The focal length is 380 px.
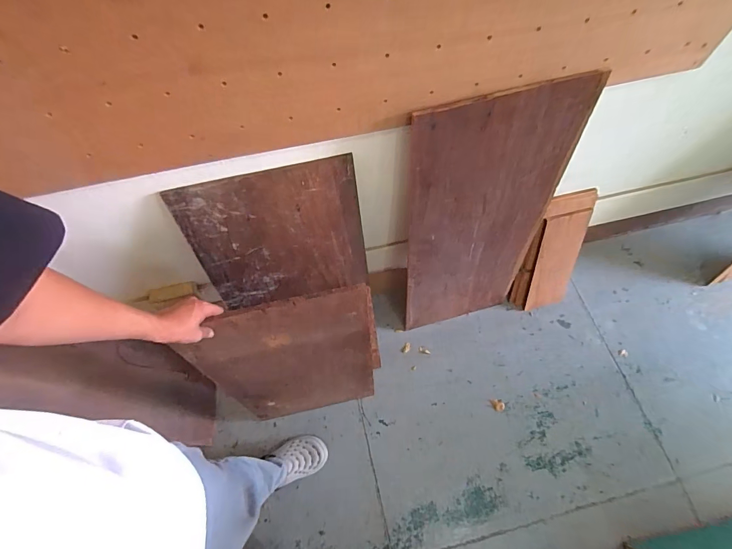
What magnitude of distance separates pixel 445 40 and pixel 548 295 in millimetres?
1078

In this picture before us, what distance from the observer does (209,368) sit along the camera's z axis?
0.87m

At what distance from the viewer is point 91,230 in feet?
2.69

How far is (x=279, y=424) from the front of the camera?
126.7 centimetres

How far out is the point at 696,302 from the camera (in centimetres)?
140.8

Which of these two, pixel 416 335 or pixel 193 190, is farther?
pixel 416 335

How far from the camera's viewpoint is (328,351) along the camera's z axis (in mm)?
894

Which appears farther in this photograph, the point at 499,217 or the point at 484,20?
the point at 499,217

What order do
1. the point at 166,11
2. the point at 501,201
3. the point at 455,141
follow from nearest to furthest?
the point at 166,11, the point at 455,141, the point at 501,201

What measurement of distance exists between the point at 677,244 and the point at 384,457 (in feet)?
4.61

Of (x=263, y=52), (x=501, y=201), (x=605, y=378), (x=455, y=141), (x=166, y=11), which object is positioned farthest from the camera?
(x=605, y=378)

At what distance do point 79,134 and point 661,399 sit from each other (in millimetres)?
1720

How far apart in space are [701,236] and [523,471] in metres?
1.18

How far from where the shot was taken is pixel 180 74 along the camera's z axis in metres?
0.53

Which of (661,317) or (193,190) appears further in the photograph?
(661,317)

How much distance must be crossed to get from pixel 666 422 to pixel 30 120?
1778 millimetres

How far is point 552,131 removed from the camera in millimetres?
779

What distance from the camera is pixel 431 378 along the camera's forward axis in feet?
4.29

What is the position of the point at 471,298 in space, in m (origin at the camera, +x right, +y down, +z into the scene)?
(0.372, 0.086, 1.321)

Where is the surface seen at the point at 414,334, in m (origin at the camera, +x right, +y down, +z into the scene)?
(0.181, 0.222, 1.387)

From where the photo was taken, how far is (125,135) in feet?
1.96

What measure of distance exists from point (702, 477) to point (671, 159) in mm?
982

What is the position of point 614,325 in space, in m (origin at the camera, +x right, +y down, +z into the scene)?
(0.922, 0.189, 1.390)
